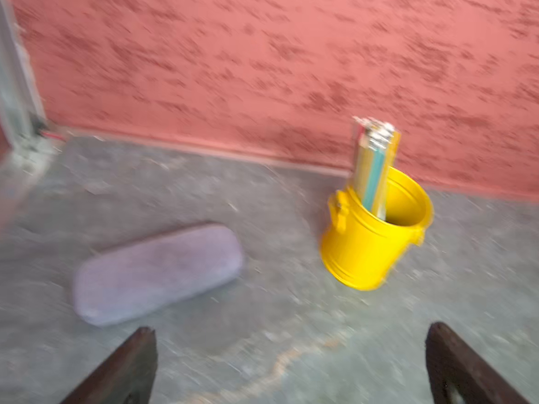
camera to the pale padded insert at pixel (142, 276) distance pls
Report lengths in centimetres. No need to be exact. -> The pale padded insert at pixel (142, 276) sits about 30 centimetres away.
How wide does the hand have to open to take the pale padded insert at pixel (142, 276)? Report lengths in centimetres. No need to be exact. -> I'd put it at 6 centimetres.
